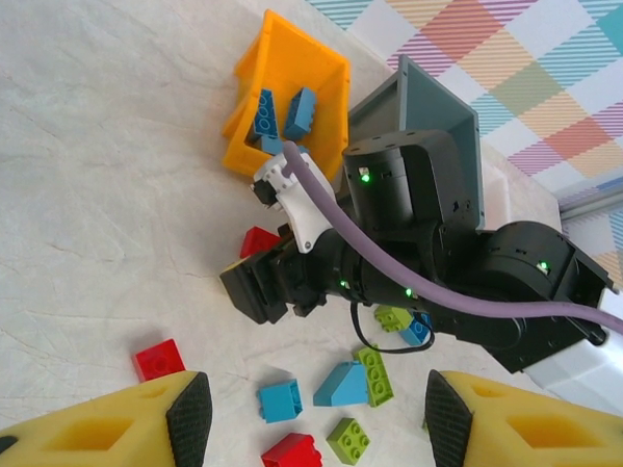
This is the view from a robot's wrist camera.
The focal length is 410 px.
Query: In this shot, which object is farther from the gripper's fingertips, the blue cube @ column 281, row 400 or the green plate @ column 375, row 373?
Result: The green plate
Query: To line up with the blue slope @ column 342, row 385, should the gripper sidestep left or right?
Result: Right
